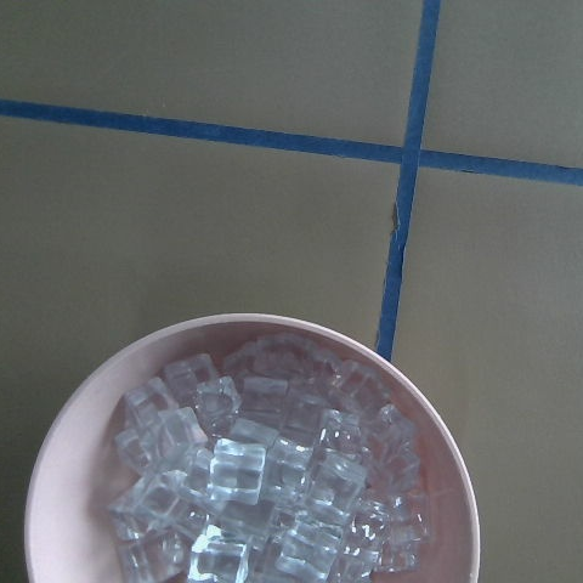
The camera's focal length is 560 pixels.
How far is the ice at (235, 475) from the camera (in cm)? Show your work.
Physical span ≈ 2.8 cm
Endpoints: (232, 499), (240, 443)
Span in pixels = sqrt((240 - 232)^2 + (499 - 443)^2) = 57 px
Distance = focal length * physical span / span in pixels = 560 * 2.8 / 57 = 27.5 cm
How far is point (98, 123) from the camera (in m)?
0.346
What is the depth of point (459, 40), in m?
0.334
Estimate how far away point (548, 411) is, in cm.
33.7
